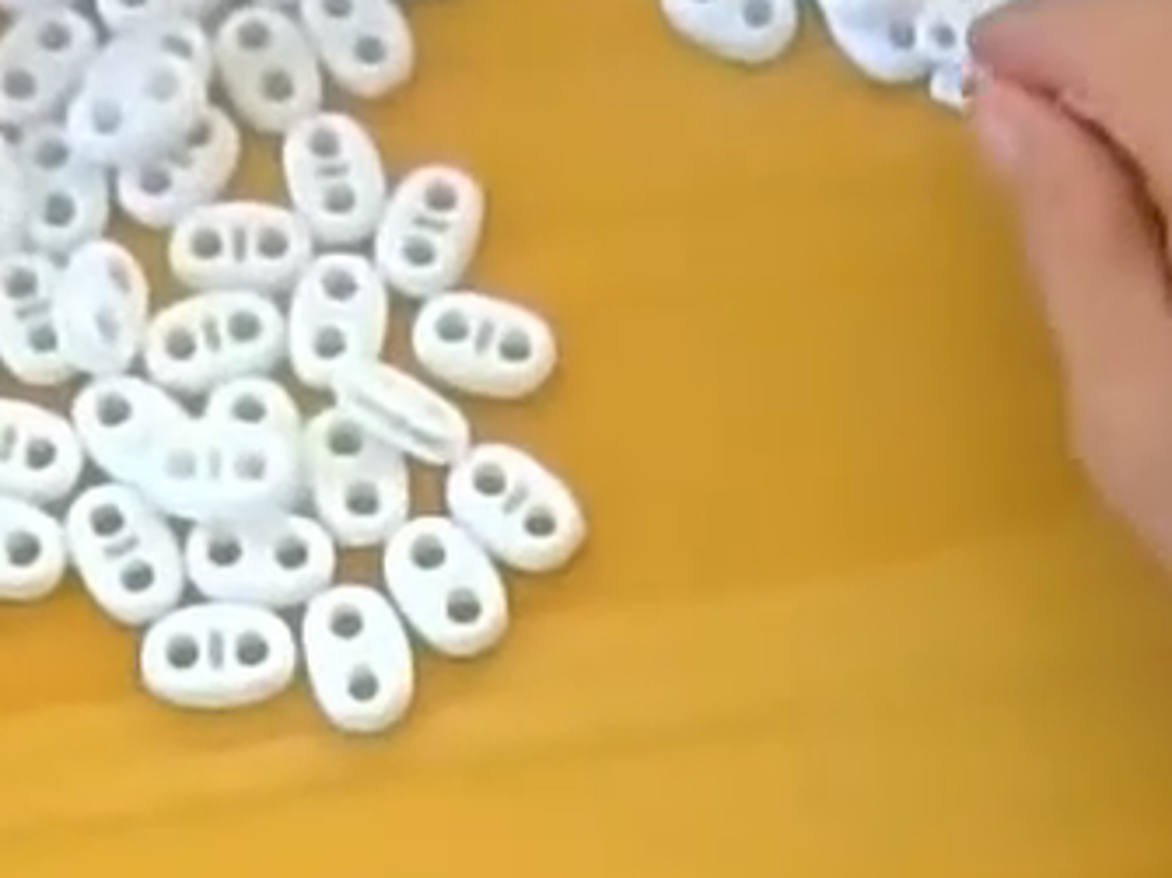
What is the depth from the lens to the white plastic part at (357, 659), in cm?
36.7
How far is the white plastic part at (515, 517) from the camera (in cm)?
37.4
